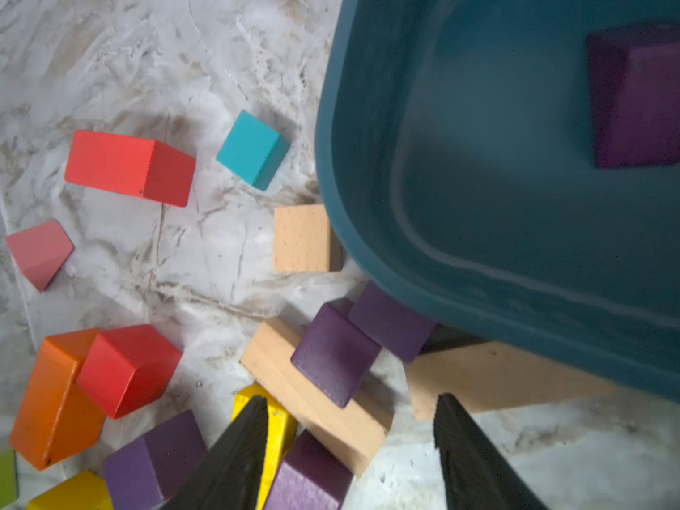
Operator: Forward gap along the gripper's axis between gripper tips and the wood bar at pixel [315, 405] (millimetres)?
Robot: 28
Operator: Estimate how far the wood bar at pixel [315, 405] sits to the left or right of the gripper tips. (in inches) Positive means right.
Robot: -0.7
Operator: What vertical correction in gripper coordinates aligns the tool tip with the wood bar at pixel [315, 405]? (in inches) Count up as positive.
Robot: -1.4
